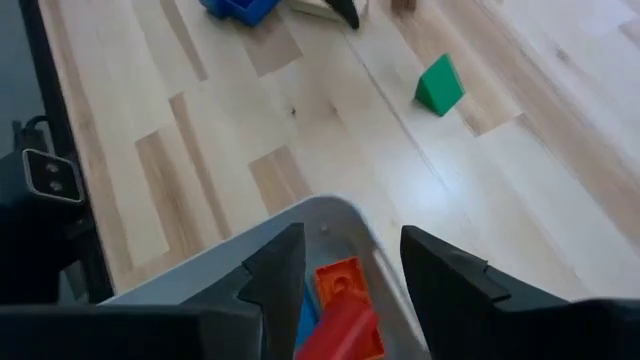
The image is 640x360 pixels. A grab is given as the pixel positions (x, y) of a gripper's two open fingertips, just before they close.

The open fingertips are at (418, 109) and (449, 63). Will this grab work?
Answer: Yes

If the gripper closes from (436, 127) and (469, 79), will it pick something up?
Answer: No

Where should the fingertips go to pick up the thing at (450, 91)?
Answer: [[418, 111], [461, 68]]

